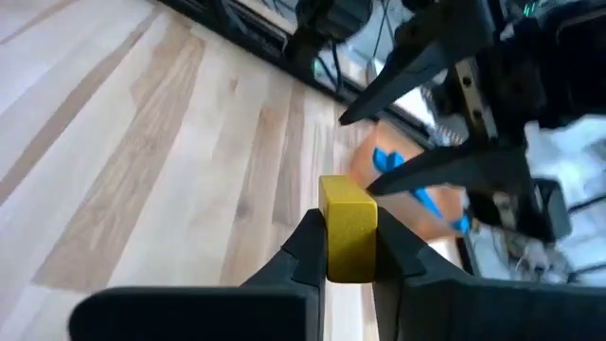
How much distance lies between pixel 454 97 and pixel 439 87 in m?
0.011

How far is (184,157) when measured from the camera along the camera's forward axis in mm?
340

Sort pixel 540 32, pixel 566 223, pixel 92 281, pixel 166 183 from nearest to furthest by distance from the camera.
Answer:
pixel 540 32 → pixel 566 223 → pixel 92 281 → pixel 166 183

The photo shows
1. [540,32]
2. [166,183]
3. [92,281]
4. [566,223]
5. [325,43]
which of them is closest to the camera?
[540,32]

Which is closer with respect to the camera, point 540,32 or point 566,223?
point 540,32

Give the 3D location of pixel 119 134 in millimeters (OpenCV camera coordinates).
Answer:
(-192, -38, 312)

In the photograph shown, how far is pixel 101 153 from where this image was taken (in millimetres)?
292

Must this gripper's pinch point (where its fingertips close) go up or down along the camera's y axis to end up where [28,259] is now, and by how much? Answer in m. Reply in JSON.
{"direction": "down", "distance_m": 0.046}

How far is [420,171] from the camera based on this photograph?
0.162 metres

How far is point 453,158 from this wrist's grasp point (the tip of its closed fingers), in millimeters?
93

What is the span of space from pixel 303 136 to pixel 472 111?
0.313 m

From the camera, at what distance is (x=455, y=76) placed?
0.599 feet

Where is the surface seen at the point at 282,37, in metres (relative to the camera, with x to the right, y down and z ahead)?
(-0.042, -0.234, 0.534)

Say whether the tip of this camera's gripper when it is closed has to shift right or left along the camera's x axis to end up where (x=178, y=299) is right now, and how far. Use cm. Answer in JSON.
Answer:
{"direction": "left", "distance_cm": 2.5}

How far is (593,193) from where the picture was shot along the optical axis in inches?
118.07

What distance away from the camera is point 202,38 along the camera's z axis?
46.4cm

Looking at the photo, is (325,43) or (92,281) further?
(325,43)

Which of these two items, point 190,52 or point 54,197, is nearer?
point 54,197

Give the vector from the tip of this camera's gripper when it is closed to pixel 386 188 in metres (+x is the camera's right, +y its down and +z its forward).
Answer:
(0.031, -0.009, 0.051)

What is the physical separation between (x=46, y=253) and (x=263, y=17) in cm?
47.2

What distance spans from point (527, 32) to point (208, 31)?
44.7 centimetres

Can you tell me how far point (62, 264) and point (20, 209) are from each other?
5.4cm

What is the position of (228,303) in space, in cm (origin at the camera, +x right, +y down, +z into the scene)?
(-0.9, 1.5, 3.5)

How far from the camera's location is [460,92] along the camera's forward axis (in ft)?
0.611

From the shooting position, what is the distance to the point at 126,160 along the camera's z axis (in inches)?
11.89

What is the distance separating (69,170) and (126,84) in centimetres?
12.6

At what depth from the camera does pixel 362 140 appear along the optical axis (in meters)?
0.563
